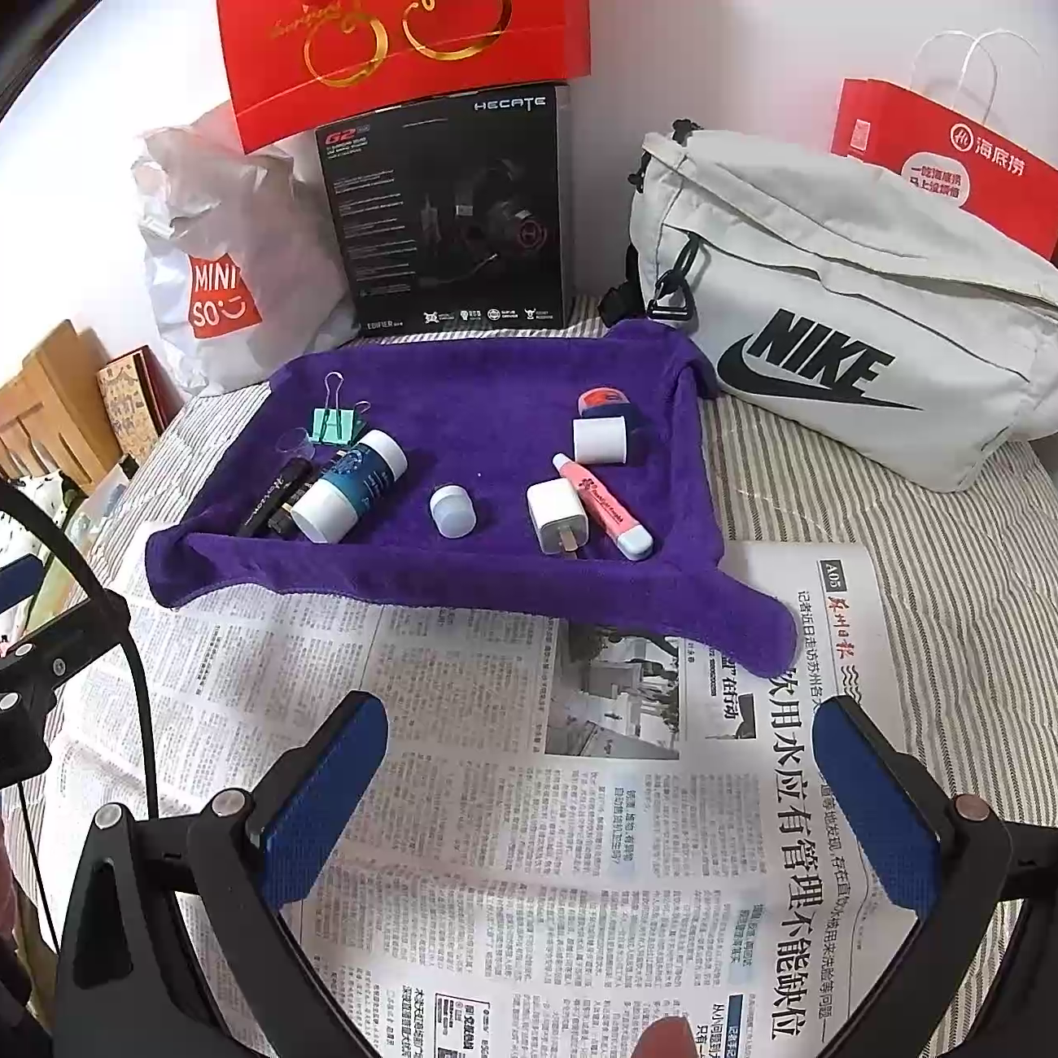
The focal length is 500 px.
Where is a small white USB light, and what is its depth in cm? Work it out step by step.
Position in the image: (454, 510)
Endpoints: (443, 487), (463, 536)
Span in the image = √((463 − 443)² + (536 − 487)²) = 53 px
True span ≈ 2.9 cm
Depth = focal length × true span ÷ span in the image = 500 × 2.9 ÷ 53 = 27.4 cm
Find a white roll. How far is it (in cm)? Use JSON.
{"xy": [599, 439], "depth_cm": 28.9}
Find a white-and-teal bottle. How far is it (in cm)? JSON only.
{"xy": [349, 485], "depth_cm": 26.0}
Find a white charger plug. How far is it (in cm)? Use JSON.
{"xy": [557, 513], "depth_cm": 25.0}
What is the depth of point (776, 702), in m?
0.219
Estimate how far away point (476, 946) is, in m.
0.150
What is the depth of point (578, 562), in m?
0.224
